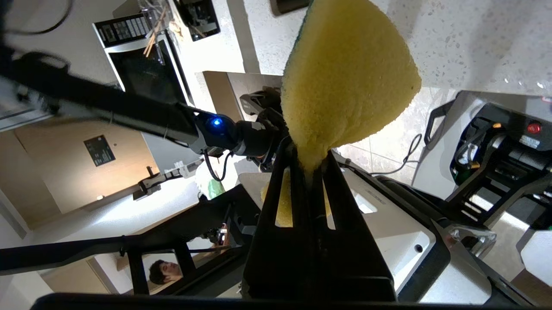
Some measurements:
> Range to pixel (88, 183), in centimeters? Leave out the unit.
305.8
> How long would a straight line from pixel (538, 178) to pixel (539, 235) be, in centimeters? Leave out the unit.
18.2
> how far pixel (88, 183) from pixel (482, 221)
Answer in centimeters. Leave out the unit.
350.6
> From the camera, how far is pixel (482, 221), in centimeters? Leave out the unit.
73.7
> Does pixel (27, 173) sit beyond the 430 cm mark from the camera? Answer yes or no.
no
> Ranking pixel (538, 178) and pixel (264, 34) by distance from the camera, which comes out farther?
pixel (538, 178)
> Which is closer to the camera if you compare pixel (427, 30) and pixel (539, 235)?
pixel (427, 30)
